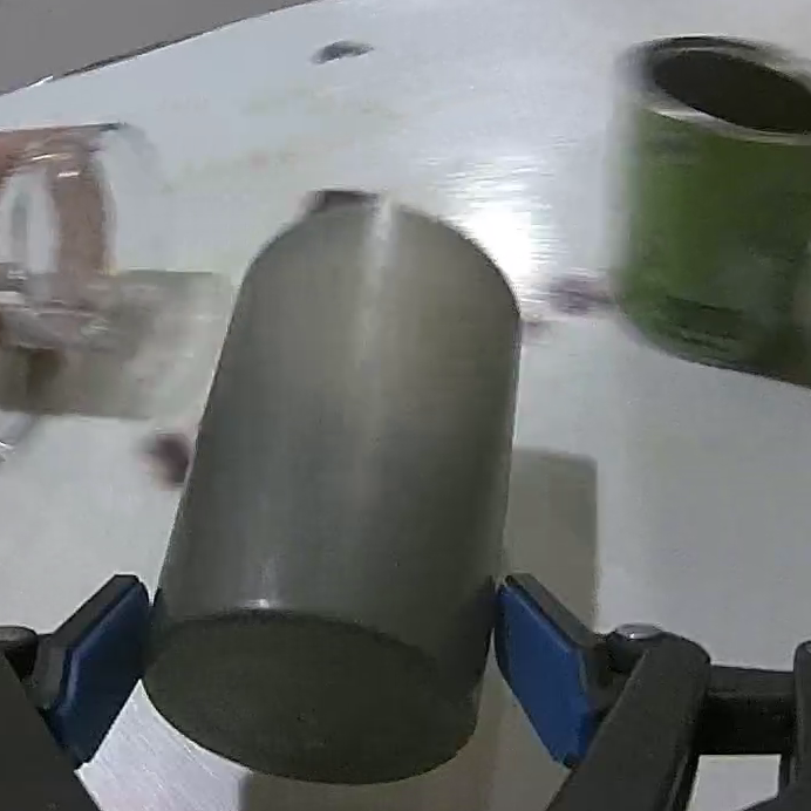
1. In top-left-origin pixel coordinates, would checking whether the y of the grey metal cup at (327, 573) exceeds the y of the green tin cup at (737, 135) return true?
Yes
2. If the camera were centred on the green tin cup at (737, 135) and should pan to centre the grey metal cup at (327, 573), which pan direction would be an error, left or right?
Right
